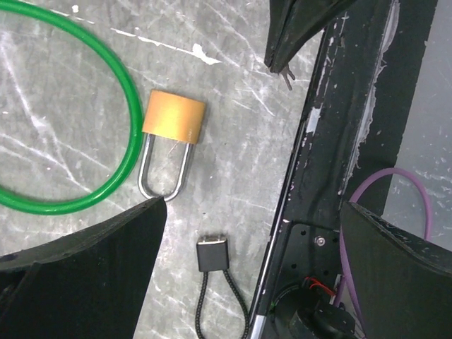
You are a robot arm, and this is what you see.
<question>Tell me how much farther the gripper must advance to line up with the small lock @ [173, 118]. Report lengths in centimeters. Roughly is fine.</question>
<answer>16 cm</answer>
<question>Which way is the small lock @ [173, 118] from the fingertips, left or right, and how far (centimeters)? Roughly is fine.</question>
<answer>left: 9 cm</answer>
